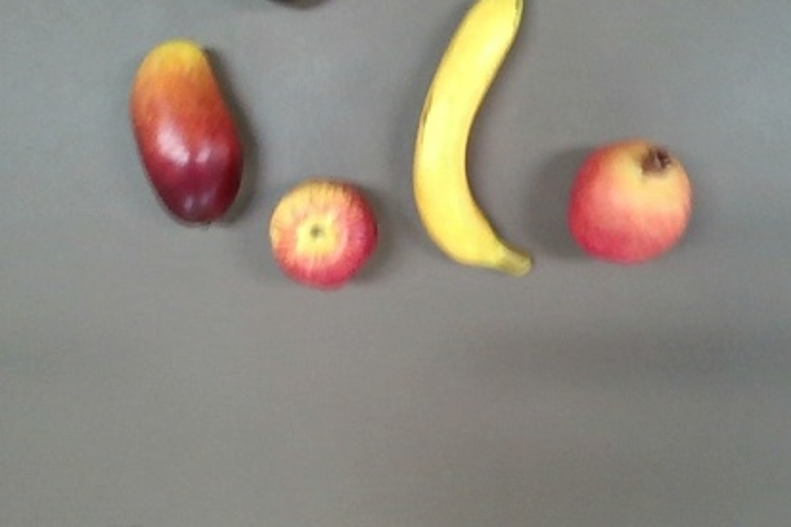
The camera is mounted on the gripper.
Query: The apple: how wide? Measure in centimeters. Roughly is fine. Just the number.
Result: 7
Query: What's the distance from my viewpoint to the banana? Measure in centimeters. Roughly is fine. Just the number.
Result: 49
